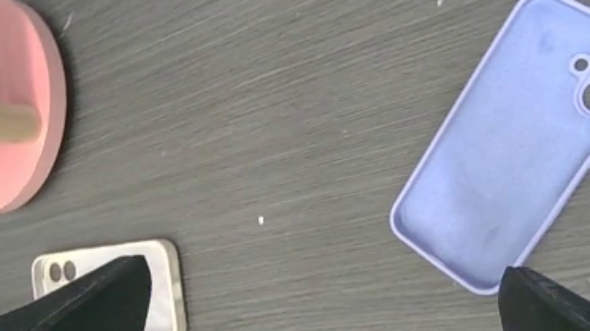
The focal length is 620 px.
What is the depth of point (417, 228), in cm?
35.1
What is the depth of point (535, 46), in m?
0.319
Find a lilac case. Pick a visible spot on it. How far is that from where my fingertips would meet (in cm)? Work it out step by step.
Where the fingertips would meet: at (320, 283), depth: about 14.9 cm
Lilac case: at (521, 138), depth: about 32.4 cm
Forward = object depth - fingertip depth = 32.4 - 14.9 = 17.5 cm
Right of the fingertips: about 10.1 cm
Down from the fingertips: about -5.4 cm
Straight-line distance = sqrt(forward^2 + right^2 + down^2) = sqrt(17.5^2 + 10.1^2 + (-5.4)^2) = 20.9 cm
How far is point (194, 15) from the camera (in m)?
0.425
